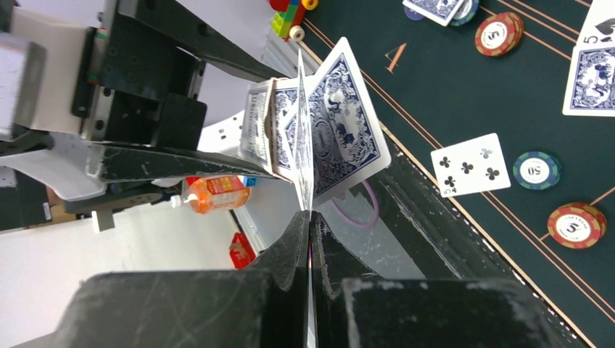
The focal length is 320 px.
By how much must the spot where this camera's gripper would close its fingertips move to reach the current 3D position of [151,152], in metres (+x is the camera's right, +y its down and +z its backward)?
(-0.097, -0.042, -0.043)

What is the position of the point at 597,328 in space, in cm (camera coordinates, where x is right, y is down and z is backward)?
(28.0, 14.8, -30.8)

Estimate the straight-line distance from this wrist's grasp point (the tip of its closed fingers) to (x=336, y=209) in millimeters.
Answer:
454

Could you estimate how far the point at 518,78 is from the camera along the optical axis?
328 mm

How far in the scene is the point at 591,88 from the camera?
284 mm

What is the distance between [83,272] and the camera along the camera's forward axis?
2.19 m

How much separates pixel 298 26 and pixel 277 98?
449 mm

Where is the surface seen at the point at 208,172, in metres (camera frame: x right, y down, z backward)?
(-0.072, -0.004, -0.216)

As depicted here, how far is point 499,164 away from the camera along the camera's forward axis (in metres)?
0.36

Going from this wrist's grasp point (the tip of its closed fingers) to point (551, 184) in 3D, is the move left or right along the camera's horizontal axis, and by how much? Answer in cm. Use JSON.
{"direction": "right", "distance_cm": 24.1}

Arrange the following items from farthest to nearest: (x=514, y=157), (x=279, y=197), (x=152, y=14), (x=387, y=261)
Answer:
(x=279, y=197) → (x=387, y=261) → (x=514, y=157) → (x=152, y=14)

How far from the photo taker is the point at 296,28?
0.59m

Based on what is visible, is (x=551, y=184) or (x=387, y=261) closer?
(x=551, y=184)

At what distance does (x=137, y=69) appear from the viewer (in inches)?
7.12

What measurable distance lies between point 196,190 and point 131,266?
1961 millimetres

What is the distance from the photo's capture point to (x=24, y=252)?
2.13 meters

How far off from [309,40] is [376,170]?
526mm

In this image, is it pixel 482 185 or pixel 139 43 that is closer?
pixel 139 43

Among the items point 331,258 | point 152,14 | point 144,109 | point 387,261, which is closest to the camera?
point 331,258

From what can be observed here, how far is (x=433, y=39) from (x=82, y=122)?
38.8cm

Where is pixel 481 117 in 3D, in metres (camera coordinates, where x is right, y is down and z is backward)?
(0.196, -0.071, -0.366)

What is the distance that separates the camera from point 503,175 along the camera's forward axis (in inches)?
13.99

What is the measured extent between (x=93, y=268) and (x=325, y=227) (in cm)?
271.3

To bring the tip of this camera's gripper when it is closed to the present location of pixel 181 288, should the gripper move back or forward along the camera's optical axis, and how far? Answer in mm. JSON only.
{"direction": "back", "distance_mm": 115}

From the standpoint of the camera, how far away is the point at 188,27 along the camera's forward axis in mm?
186

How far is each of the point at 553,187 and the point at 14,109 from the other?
0.42 meters
